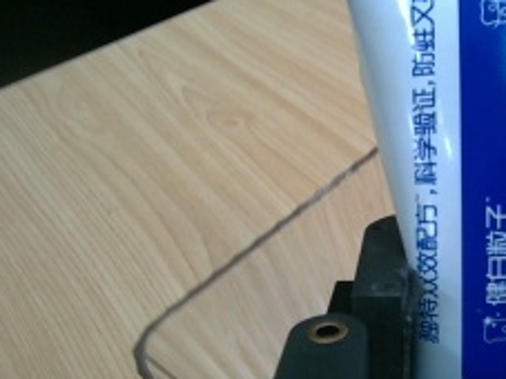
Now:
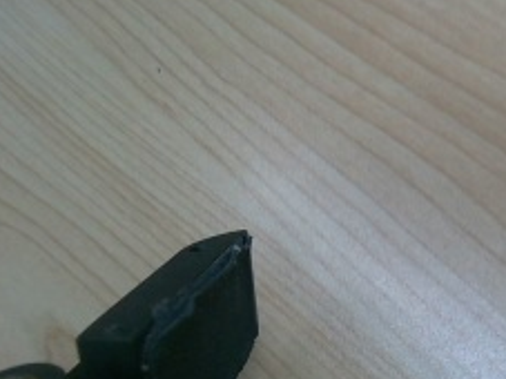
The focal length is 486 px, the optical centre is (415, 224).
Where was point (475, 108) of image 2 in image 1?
out of view
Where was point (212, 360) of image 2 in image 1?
on the gripper
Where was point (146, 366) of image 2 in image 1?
on the gripper
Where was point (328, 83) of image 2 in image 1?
out of view
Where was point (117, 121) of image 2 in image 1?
out of view
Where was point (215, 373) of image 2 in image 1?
on the gripper
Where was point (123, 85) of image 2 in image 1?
out of view
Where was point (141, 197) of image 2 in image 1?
out of view
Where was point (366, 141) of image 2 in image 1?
out of view
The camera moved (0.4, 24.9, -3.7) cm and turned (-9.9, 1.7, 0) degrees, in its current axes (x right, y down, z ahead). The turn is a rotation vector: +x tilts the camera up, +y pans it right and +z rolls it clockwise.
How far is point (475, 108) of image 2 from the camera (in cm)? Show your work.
Match in image 1: out of view, so can't triangulate
Depth ≈ 14.2 cm
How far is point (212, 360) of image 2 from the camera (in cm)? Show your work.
Match in image 1: it moves with the camera, so can't triangulate
Depth ≈ 7.4 cm
